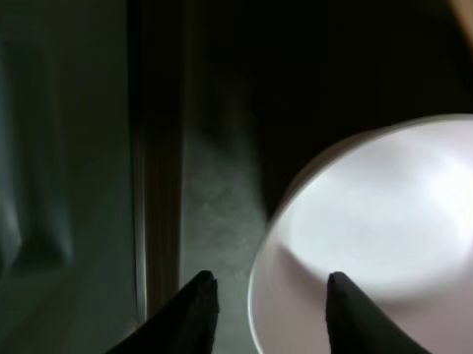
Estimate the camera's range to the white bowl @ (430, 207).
Around 0.139 m.
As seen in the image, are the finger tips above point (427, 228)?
No.
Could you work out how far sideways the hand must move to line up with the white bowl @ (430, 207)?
From here, 0.072 m to the right.
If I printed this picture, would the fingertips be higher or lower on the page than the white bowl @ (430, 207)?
The fingertips are lower in the picture.
